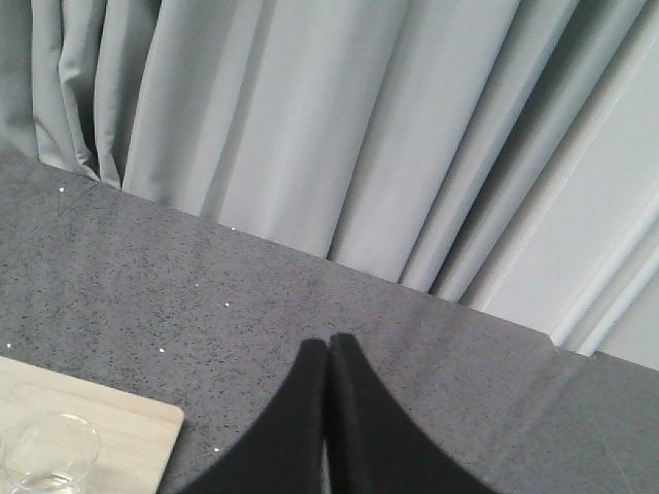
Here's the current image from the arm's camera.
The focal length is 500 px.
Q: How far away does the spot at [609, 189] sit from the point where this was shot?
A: 25.6 inches
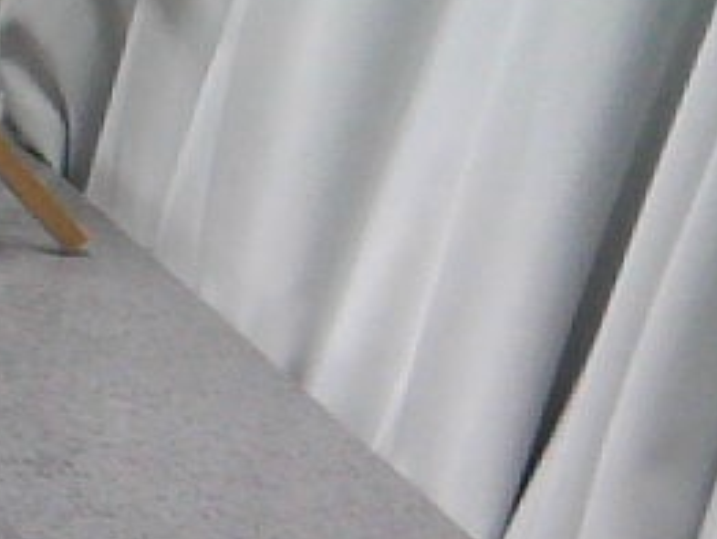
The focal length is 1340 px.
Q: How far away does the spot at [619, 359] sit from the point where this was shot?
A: 25.2 inches
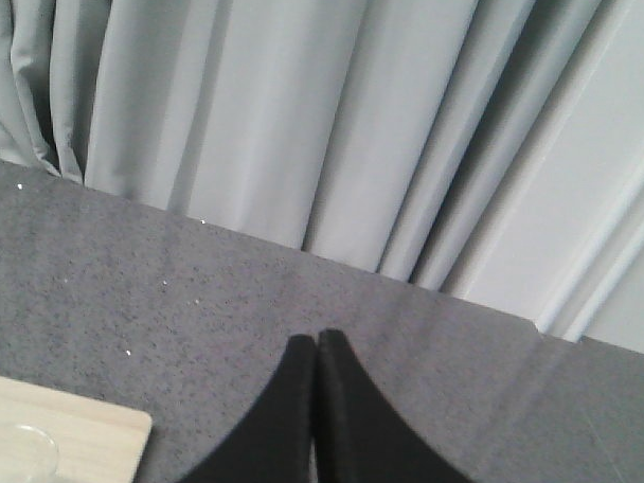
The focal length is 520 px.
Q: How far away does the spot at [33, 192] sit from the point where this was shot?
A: 24.3 inches
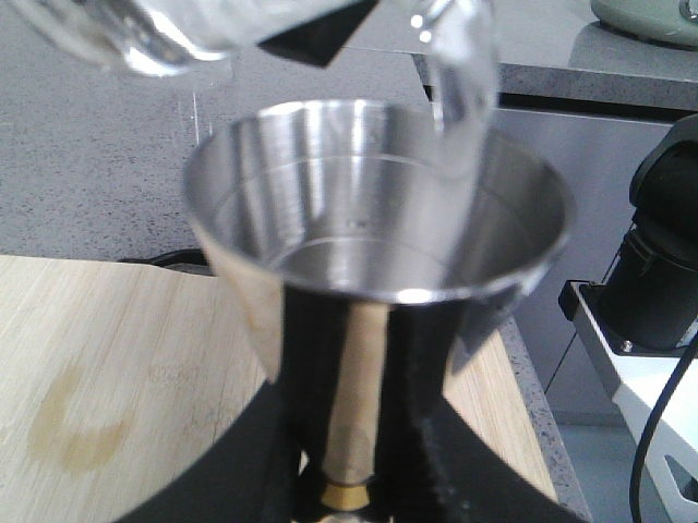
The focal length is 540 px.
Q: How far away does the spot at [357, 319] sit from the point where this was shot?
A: 2.5 inches
